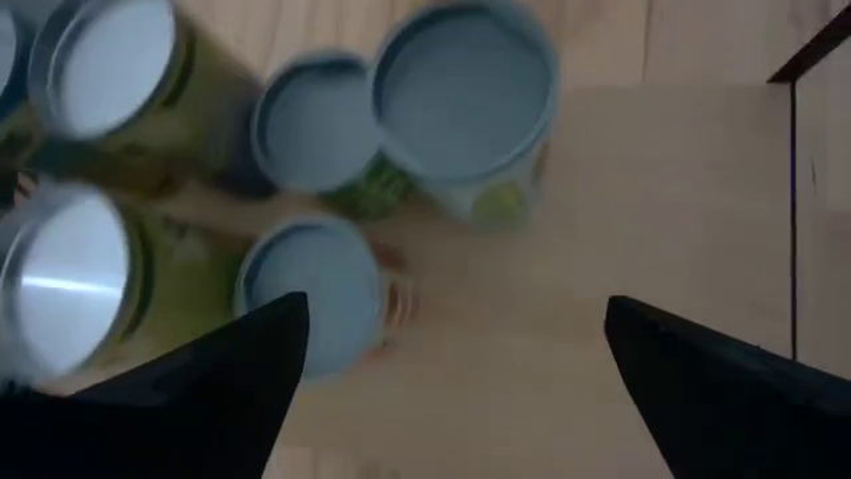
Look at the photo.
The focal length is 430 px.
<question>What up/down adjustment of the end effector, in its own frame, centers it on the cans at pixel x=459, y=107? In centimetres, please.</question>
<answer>Up by 5 centimetres.</answer>
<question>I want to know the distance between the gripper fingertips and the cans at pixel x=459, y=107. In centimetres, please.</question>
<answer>8 centimetres.</answer>
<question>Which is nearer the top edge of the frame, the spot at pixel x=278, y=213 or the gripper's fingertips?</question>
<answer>The spot at pixel x=278, y=213.</answer>
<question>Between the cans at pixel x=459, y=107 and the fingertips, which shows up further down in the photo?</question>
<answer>The fingertips.</answer>
